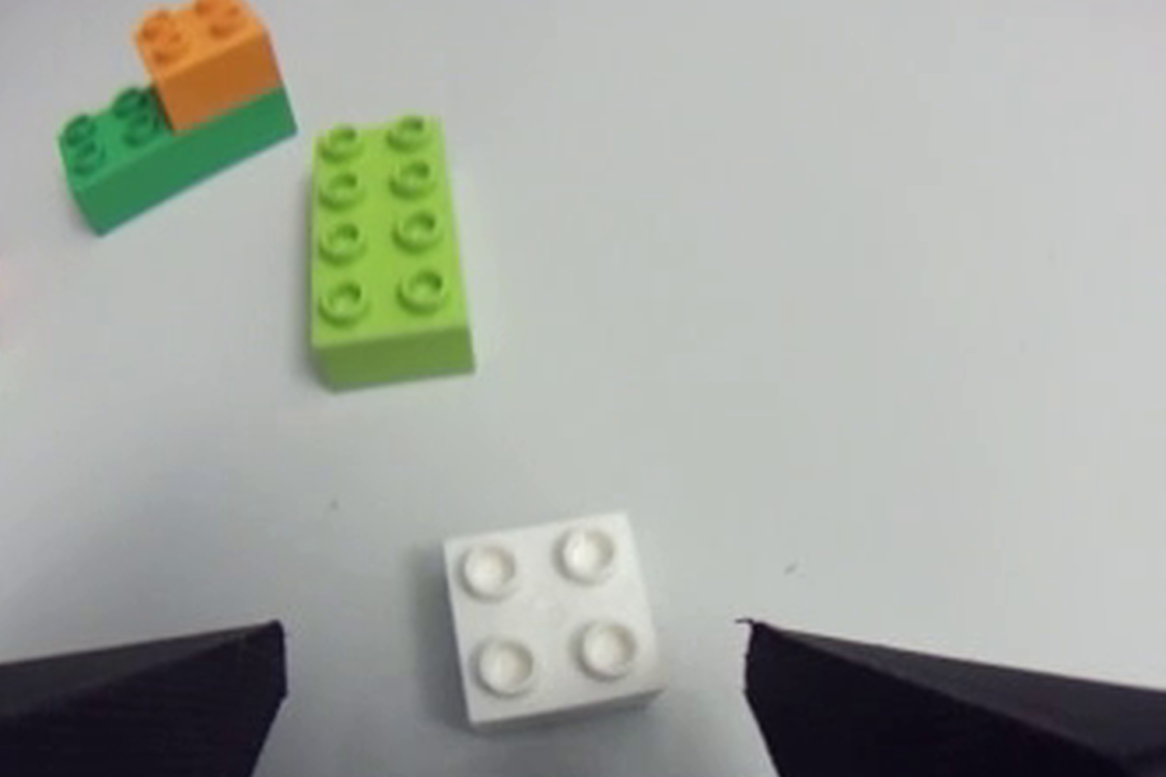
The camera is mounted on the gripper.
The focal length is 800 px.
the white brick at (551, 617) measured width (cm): 3.2
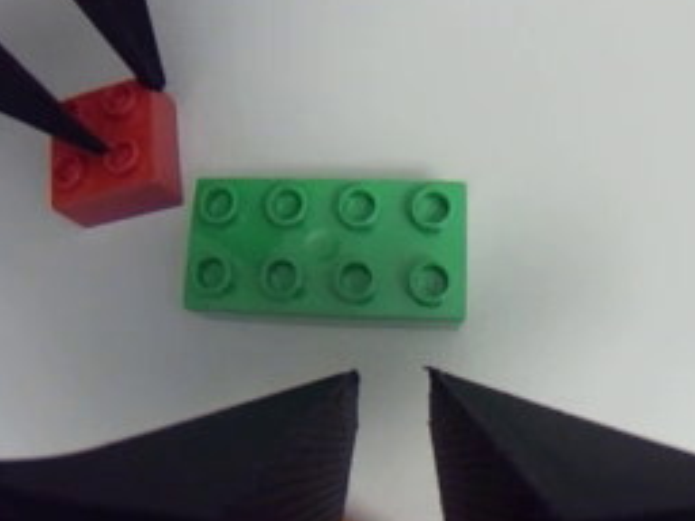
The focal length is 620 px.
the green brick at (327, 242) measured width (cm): 3.1
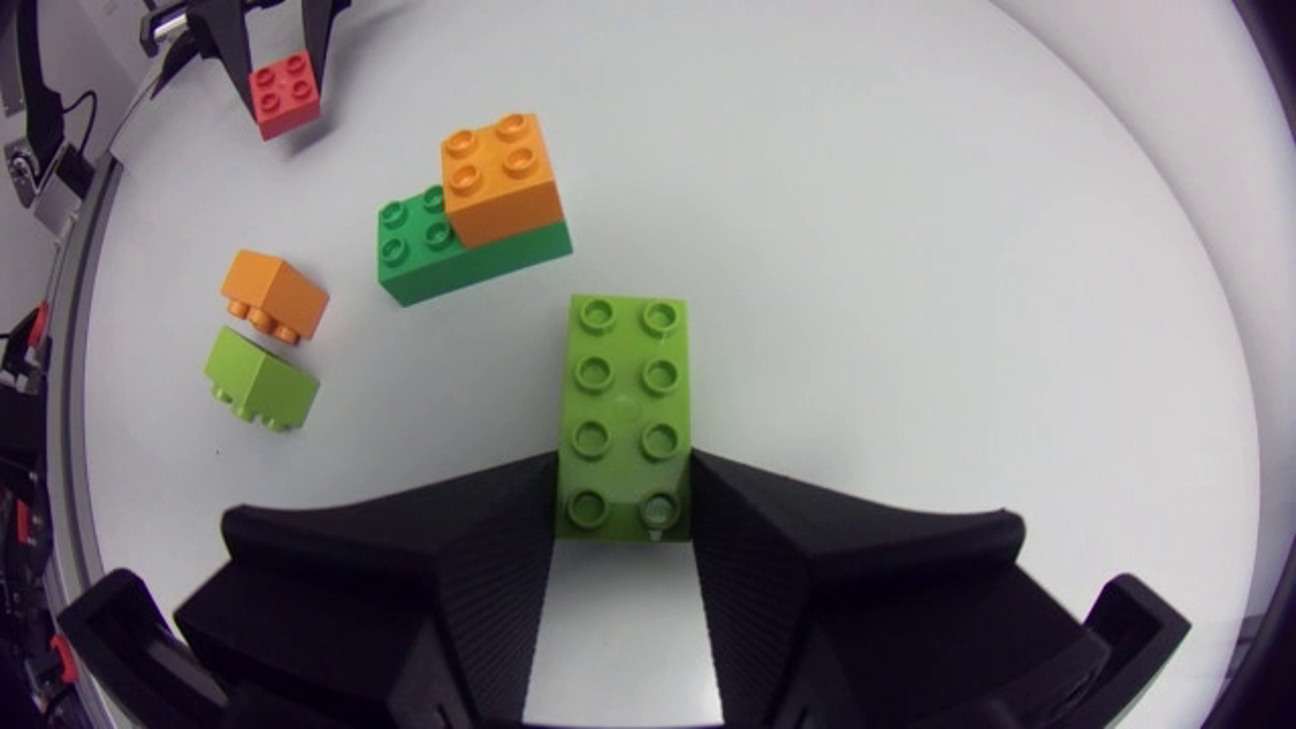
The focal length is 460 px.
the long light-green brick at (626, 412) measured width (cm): 3.2
